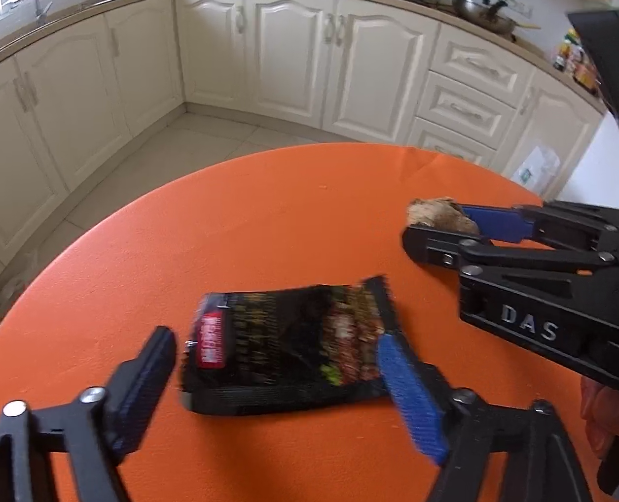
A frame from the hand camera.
How far is point x=84, y=91 from where the picture was taken? (in centimetres)
approx. 95.3 cm
How far is point x=83, y=41 from me, looking through this camera? (in centimetres)
approx. 81.0 cm
Where along the depth axis is point x=451, y=61, counting from the camera? (in centimetres)
approx. 91.5 cm
From where this photo was taken, how far away is point x=473, y=103? (in centimetres)
approx. 99.4 cm
Say the depth of point x=331, y=38. (in centimetres)
approx. 101.8 cm
Estimate the camera's range to point x=17, y=225. (in centimetres)
approx. 86.5 cm
distance from camera to point x=390, y=74? (in centimetres)
approx. 104.9 cm
Between point x=17, y=225 and point x=83, y=41, what's the distance? (in centimetres)
approx. 79.4 cm
